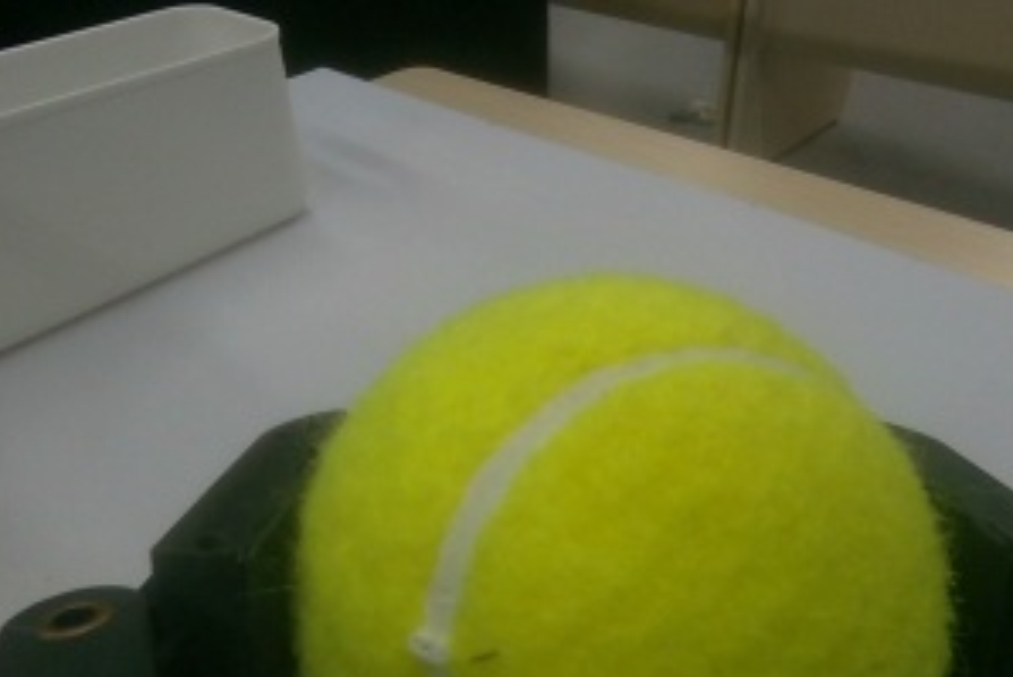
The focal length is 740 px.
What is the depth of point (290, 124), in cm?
38.2
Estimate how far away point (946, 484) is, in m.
0.082
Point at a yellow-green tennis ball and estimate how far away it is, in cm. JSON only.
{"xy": [620, 610], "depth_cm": 5.9}
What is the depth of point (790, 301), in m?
0.344
